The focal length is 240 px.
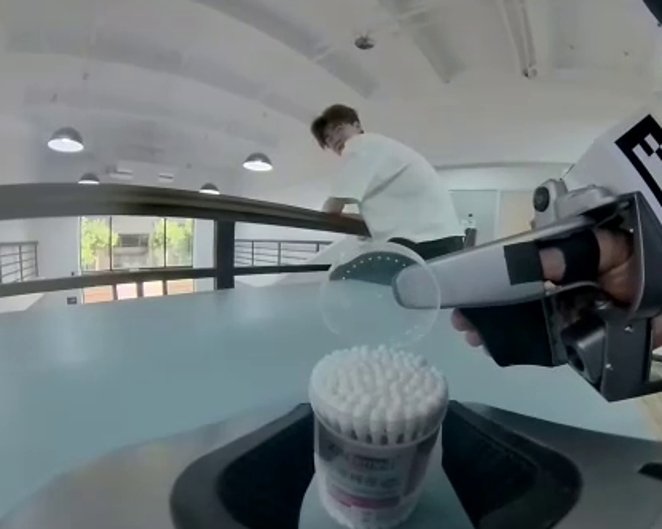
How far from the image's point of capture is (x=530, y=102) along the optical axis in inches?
82.15

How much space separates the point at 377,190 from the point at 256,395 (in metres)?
0.923

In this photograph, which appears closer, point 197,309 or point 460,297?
point 460,297

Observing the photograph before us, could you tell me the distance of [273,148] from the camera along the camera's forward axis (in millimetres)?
5405

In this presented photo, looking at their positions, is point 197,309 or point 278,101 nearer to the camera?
point 197,309

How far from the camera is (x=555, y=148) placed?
6.480ft

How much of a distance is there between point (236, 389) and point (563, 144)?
3.610 m

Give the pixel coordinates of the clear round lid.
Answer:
[369,295]

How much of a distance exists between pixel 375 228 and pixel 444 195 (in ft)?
1.090

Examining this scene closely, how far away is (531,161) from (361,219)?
267.6 centimetres

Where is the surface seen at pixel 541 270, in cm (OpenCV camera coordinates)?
(9.5, 0.1, 8.5)

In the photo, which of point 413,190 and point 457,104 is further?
point 457,104

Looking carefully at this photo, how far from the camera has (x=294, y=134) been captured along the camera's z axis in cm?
484.0

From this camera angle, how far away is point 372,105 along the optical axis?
143.26 inches

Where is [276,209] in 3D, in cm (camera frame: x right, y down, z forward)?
(-19.3, -19.4, 85.2)

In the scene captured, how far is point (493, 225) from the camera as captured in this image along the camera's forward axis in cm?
357.7

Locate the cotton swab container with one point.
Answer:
(377, 403)

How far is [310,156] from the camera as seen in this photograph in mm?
4629

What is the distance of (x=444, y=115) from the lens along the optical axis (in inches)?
113.17
